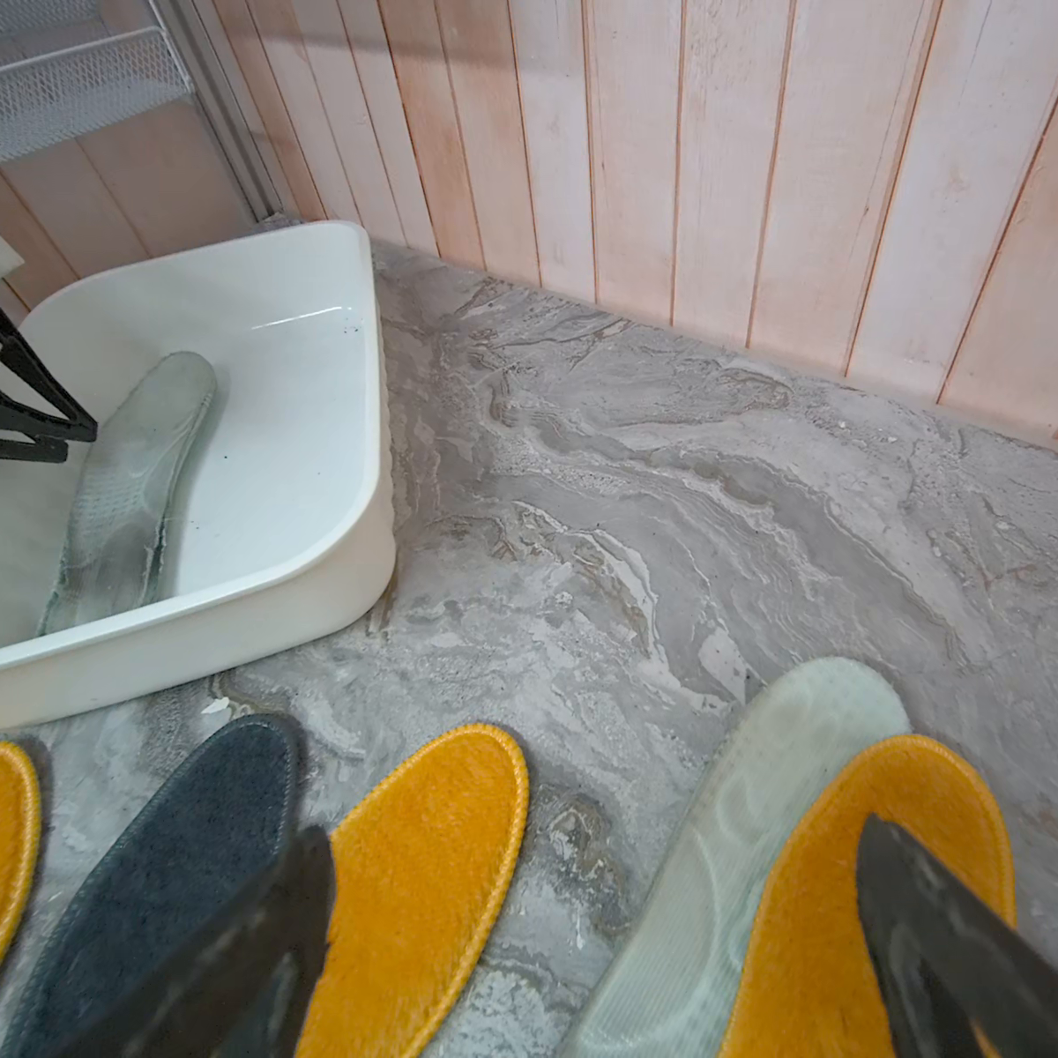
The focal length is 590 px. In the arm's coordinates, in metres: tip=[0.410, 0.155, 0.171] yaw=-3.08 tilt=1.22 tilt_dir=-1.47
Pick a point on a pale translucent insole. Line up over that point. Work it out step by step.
Pale translucent insole: pixel (658, 1008)
Where the gripper would land: (646, 999)
Gap right in the image ≈ 0.004 m
Gap up in the image ≈ -0.001 m
Image right, in the arm's axes = (cos(yaw), sin(yaw)) = (cos(-3.08), sin(-3.08)) = (-0.998, -0.062)
Image up, in the arm's axes = (-sin(yaw), cos(yaw)) = (0.062, -0.998)
Move = gap right * image right + gap up * image up = 0.004 * (-0.998, -0.062) + (-0.001) * (0.062, -0.998) = (-0.004, 0.001) m
Target = tip + move = (0.410, 0.155) + (-0.004, 0.001) = (0.406, 0.156) m
Length of the move = sqrt((-0.004)^2 + 0.001^2) = 0.004 m
Lined up to begin with (within 0.02 m)? 0.004 < 0.02, so yes
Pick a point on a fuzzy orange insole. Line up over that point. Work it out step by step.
Fuzzy orange insole: pixel (810, 1008)
Where the gripper would land: (646, 999)
Gap right in the image ≈ 0.055 m
Gap up in the image ≈ -0.002 m
Image right, in the arm's axes = (cos(yaw), sin(yaw)) = (cos(-3.08), sin(-3.08)) = (-0.998, -0.062)
Image up, in the arm's axes = (-sin(yaw), cos(yaw)) = (0.062, -0.998)
Move = gap right * image right + gap up * image up = 0.055 * (-0.998, -0.062) + (-0.002) * (0.062, -0.998) = (-0.055, -0.001) m
Target = tip + move = (0.410, 0.155) + (-0.055, -0.001) = (0.355, 0.154) m
Length of the move = sqrt((-0.055)^2 + (-0.001)^2) = 0.055 m
Lined up to begin with (within 0.02 m)? 0.055 >= 0.02, so no
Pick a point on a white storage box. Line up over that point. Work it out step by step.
White storage box: pixel (305, 457)
Where the gripper would land: (646, 999)
Gap right in the image ≈ -0.224 m
Gap up in the image ≈ 0.280 m
Image right, in the arm's axes = (cos(yaw), sin(yaw)) = (cos(-3.08), sin(-3.08)) = (-0.998, -0.062)
Image up, in the arm's axes = (-sin(yaw), cos(yaw)) = (0.062, -0.998)
Move = gap right * image right + gap up * image up = -0.224 * (-0.998, -0.062) + 0.280 * (0.062, -0.998) = (0.241, -0.266) m
Target = tip + move = (0.410, 0.155) + (0.241, -0.266) = (0.651, -0.111) m
Length of the move = sqrt(0.241^2 + (-0.266)^2) = 0.359 m
Lined up to begin with (within 0.02 m)? 0.359 >= 0.02, so no
